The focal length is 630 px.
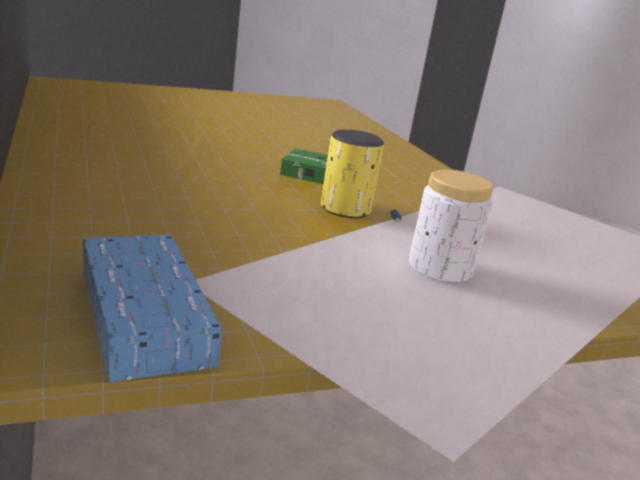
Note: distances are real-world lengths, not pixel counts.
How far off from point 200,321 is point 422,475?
115.3 centimetres

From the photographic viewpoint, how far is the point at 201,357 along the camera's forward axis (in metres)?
0.506

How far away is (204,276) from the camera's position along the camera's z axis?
0.660 meters

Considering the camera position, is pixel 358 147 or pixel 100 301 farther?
pixel 358 147

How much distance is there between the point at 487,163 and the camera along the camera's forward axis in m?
3.812

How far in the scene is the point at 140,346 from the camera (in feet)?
1.569

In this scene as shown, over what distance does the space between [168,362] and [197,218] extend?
0.331 m

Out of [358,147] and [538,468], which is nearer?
[358,147]

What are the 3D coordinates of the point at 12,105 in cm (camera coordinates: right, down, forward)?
(-48.7, -21.3, 99.2)

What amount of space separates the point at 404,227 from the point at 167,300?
432mm

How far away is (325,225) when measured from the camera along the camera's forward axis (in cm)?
84.1

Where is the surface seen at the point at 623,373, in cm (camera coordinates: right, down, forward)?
(99.4, 43.7, 205.0)

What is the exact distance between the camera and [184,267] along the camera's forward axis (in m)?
0.587

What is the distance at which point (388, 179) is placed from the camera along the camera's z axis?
1077 millimetres

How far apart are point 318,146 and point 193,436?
0.772 metres

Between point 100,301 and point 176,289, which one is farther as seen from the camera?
point 176,289

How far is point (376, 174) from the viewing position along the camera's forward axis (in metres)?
0.869

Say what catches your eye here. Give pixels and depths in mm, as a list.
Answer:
- box [304,165]: 997 mm
- jar [451,226]: 696 mm
